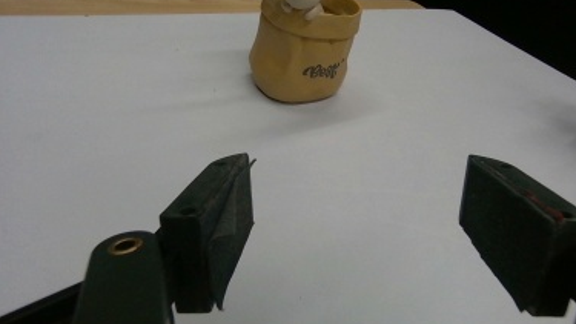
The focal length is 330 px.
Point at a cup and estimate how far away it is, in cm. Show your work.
Pixel: (304, 48)
Endpoints: (258, 30), (349, 50)
Span in the image = √((349 − 258)² + (50 − 30)²) = 93 px
Actual span ≈ 7.5 cm
Depth = focal length × actual span ÷ span in the image = 330 × 7.5 ÷ 93 = 26.6 cm
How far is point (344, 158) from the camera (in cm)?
25.0
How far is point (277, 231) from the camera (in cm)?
19.0
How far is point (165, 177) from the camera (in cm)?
19.8
